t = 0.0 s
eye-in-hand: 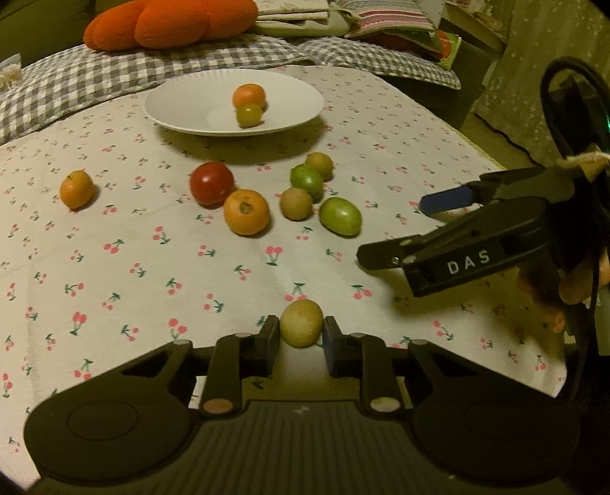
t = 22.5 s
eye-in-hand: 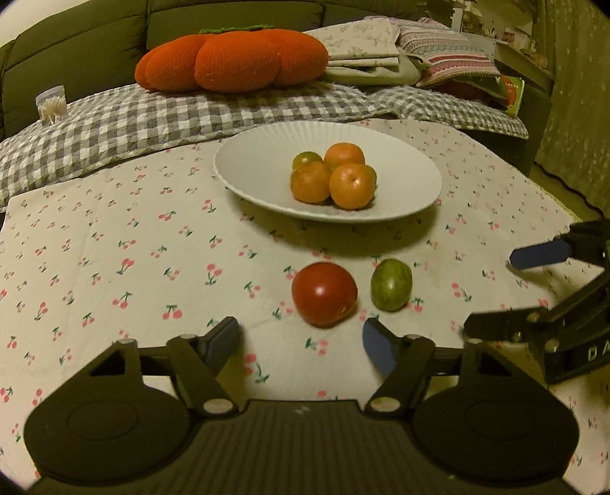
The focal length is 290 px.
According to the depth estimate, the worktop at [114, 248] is 21 centimetres from the camera.
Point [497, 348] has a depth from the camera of 15 centimetres.
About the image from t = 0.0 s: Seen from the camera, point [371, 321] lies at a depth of 18 centimetres.
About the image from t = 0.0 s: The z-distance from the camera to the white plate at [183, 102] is 29 centimetres.
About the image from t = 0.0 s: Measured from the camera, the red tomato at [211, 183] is 21 centimetres away.
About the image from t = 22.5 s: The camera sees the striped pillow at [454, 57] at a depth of 53 centimetres.
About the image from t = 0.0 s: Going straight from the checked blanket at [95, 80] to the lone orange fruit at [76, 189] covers 28 centimetres.
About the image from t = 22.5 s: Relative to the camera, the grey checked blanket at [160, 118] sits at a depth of 33 centimetres.
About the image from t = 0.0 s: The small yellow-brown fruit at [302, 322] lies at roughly 15 centimetres from the camera.
